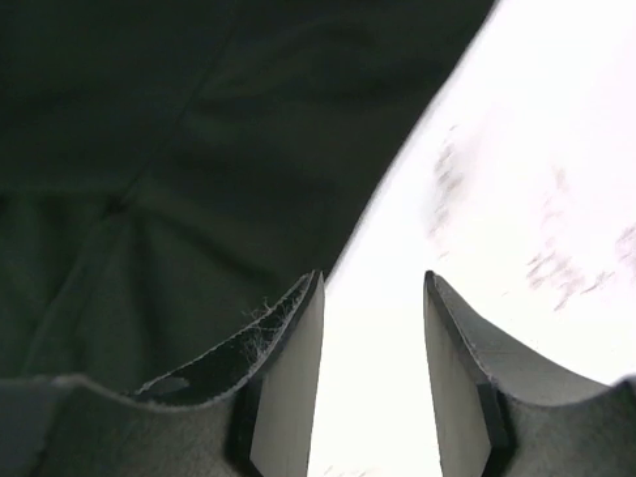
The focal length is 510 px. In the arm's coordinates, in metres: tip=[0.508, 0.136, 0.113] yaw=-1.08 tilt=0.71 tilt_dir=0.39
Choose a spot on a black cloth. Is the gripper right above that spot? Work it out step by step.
Black cloth: pixel (200, 80)
Going straight down, the gripper lands at: (355, 226)
Offset right in the image: about -0.068 m
Offset up in the image: about 0.068 m
Image right, in the arm's axes = (cos(yaw), sin(yaw)) = (cos(-1.08), sin(-1.08)) = (0.471, -0.882)
Image up, in the arm's axes = (-sin(yaw), cos(yaw)) = (0.882, 0.471)
Move = offset right * image right + offset up * image up = -0.068 * (0.471, -0.882) + 0.068 * (0.882, 0.471) = (0.028, 0.092) m
Goal = tip + move = (0.508, 0.136) + (0.028, 0.092) = (0.536, 0.228) m
Distance to move = sqrt(0.028^2 + 0.092^2) = 0.096 m
Lined up (within 0.02 m)? 0.096 >= 0.02, so no
